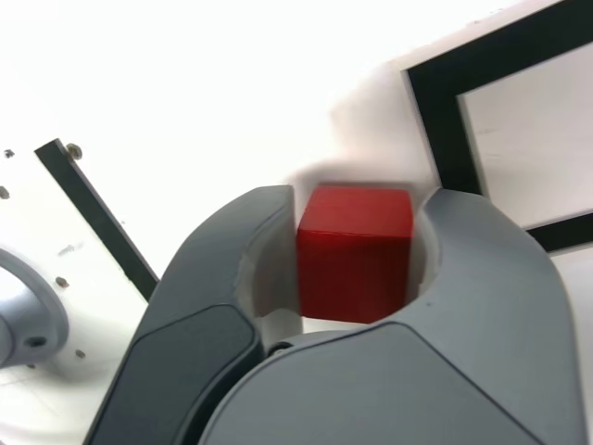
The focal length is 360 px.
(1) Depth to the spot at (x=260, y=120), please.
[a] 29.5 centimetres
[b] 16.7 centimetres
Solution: [b]
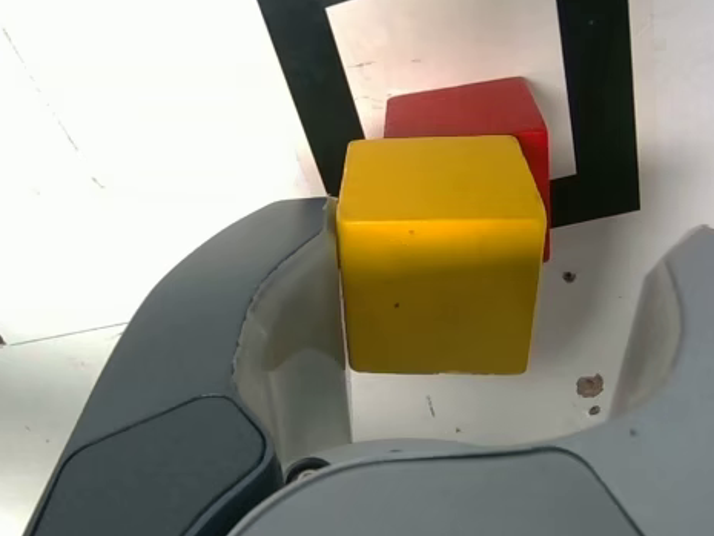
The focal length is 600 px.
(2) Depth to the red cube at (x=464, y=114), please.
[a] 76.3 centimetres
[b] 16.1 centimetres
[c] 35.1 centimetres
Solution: [b]
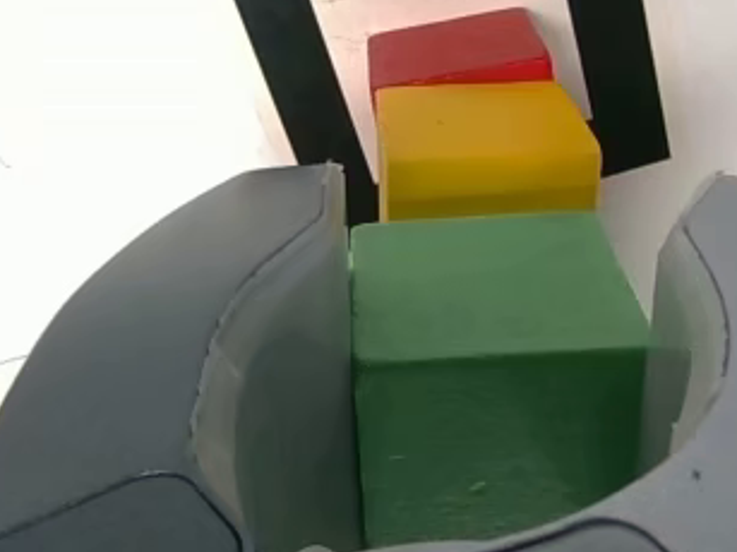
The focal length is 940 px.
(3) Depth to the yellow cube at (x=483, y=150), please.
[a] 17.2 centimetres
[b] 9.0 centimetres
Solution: [a]
